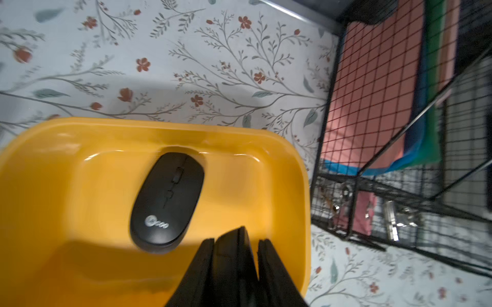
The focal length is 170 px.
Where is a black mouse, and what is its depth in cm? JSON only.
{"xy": [168, 196], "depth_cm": 17.2}
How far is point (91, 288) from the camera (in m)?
0.170
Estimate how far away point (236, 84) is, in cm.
23.1
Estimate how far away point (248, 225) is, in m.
0.212
